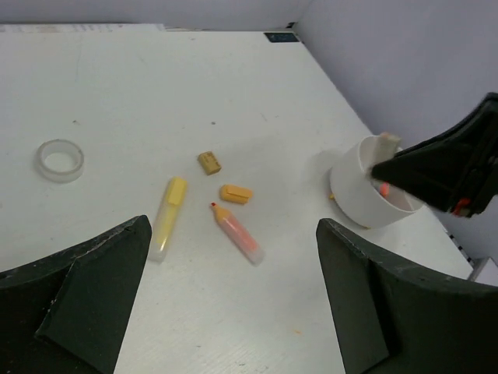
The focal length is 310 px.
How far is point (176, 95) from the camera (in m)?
0.510
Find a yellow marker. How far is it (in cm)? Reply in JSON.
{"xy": [167, 207], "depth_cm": 39.6}
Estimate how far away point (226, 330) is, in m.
0.368
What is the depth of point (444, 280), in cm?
7.2
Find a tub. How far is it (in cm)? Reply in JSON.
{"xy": [355, 191], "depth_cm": 48.9}
